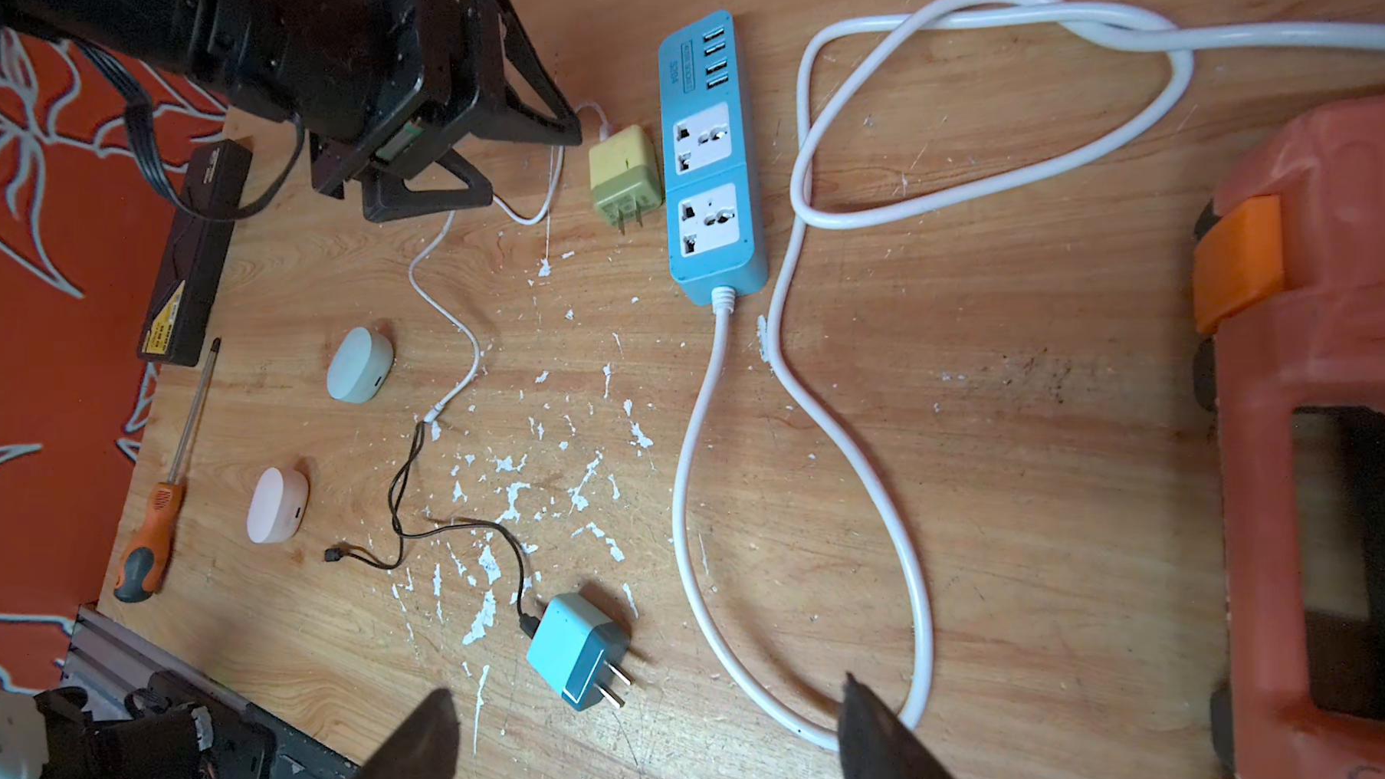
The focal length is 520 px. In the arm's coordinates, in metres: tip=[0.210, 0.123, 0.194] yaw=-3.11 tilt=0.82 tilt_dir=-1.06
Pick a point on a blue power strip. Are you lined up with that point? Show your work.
Blue power strip: at (715, 227)
Spot straight below the gripper: (815, 618)
Gap right in the picture ≈ -0.035 m
Gap up in the picture ≈ 0.191 m
Picture right, in the arm's axes = (cos(yaw), sin(yaw)) = (cos(-3.11), sin(-3.11)) = (-1.000, -0.032)
Picture up, in the arm's axes = (-sin(yaw), cos(yaw)) = (0.032, -1.000)
Move = gap right × picture right + gap up × picture up = -0.035 × (-1.000, -0.032) + 0.191 × (0.032, -1.000) = (0.041, -0.190) m
Goal = tip + move = (0.210, 0.123) + (0.041, -0.190) = (0.251, -0.067) m
Distance to move = √(0.041² + (-0.190)²) = 0.194 m
Lined up (within 0.02 m)? 0.194 ≥ 0.02, so no
